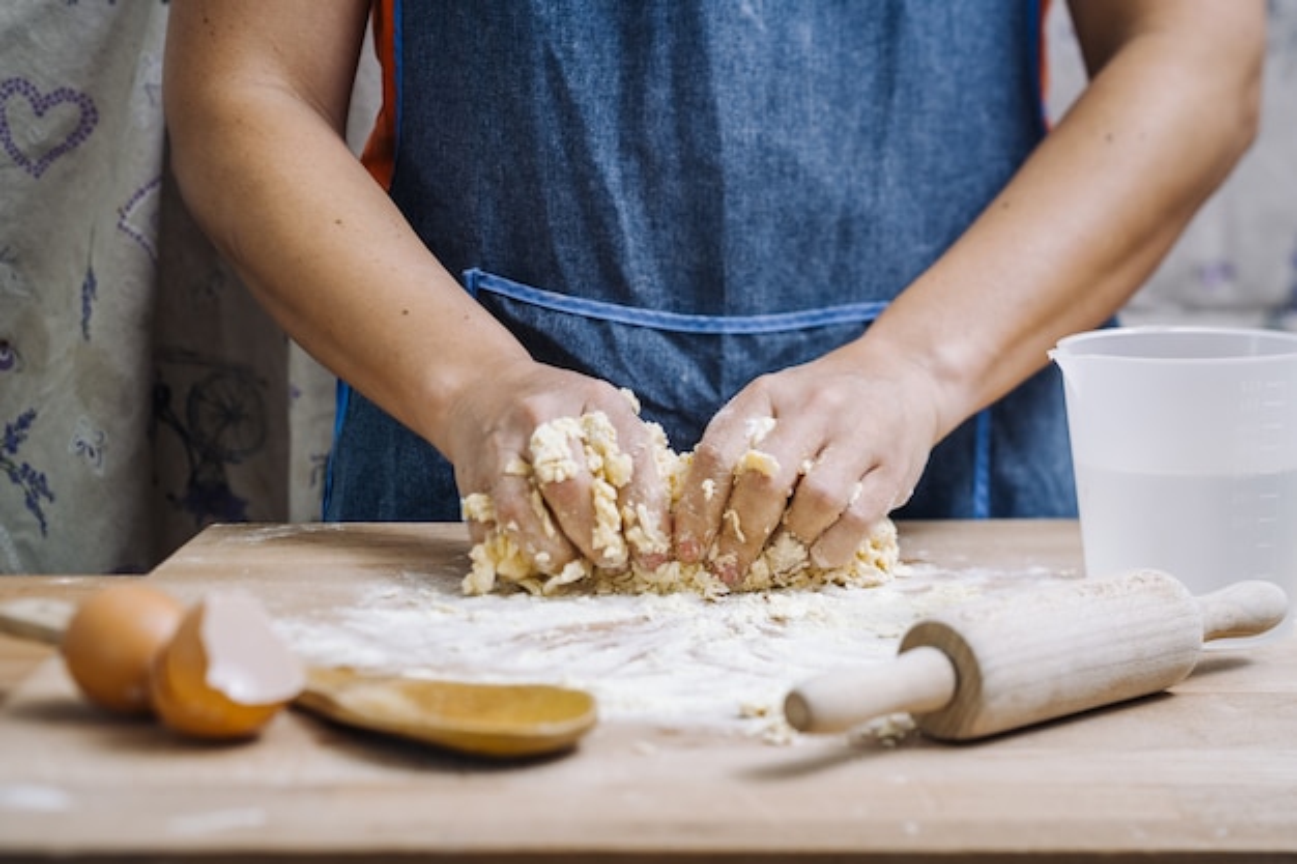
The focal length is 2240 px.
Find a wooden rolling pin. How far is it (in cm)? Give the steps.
Pixel: (1041, 653)
Endpoints: (784, 711), (1285, 599)
Size in pixels = sqrt((1285 - 784)^2 + (711 - 599)^2) = 513 px
Actual size ≈ 20.5 cm
Depth = focal length * actual size / size in pixels = 2240 * 20.5 / 513 = 89.5 cm
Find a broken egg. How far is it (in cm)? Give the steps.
Pixel: (224, 670)
Endpoints: (168, 726), (270, 624)
Size in pixels = sqrt((270 - 168)^2 + (726 - 624)^2) = 144 px
Actual size ≈ 5.4 cm
Depth = focal length * actual size / size in pixels = 2240 * 5.4 / 144 = 84.0 cm
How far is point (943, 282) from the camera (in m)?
1.200
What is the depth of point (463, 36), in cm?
123.2
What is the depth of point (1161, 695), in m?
0.946
